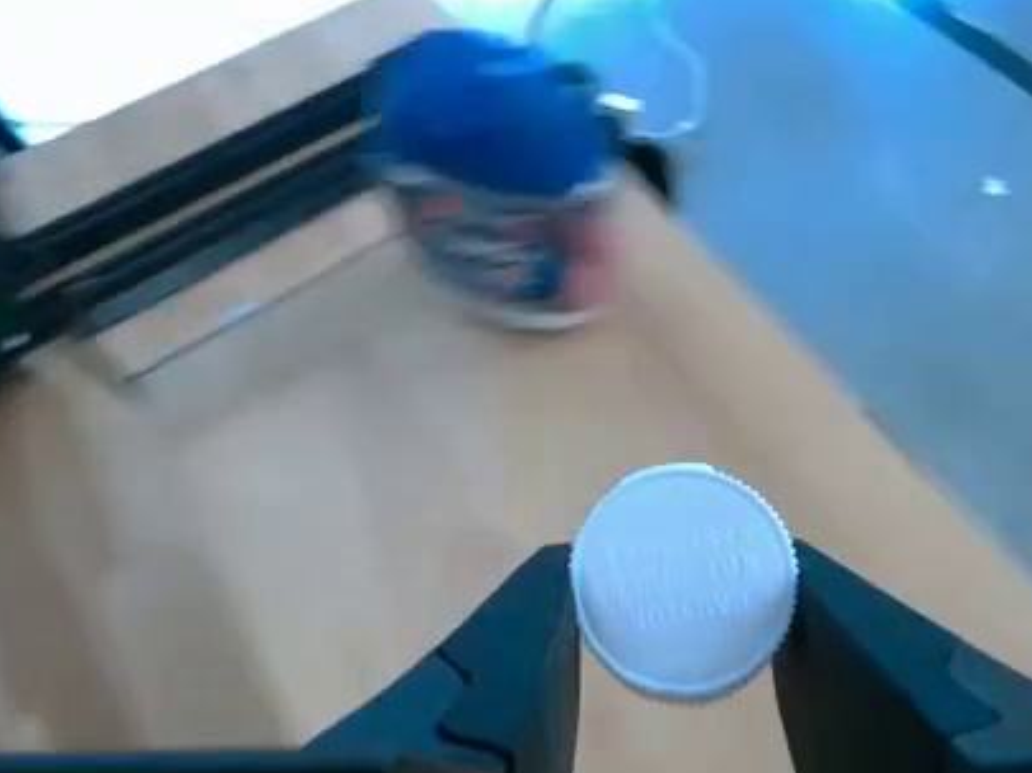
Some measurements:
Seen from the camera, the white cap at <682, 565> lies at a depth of 3.7 inches.
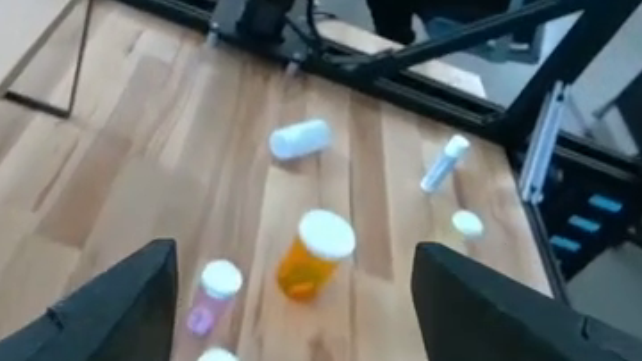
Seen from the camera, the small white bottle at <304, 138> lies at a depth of 23.7 inches.
